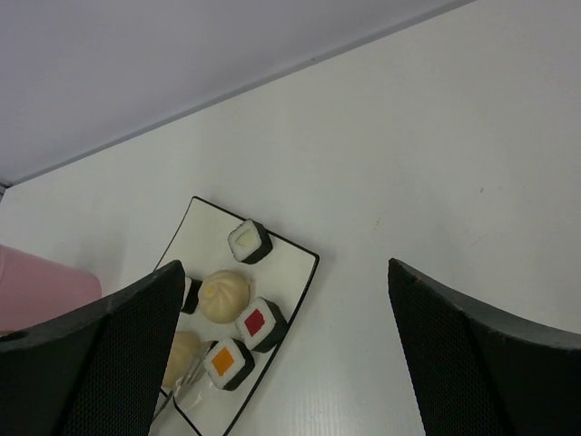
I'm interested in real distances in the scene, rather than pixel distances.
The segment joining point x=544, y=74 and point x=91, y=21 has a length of 0.57 metres.
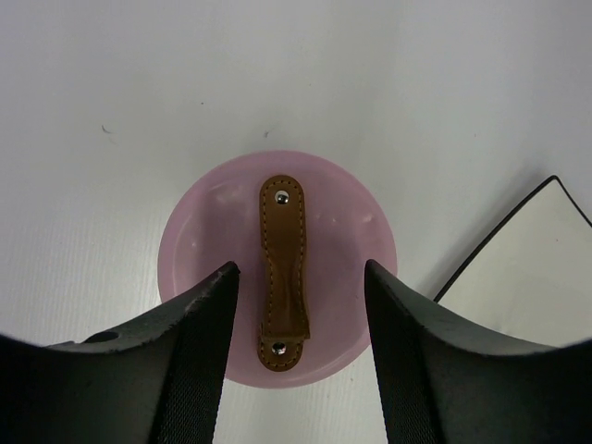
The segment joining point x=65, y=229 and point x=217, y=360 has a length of 0.23 metres.
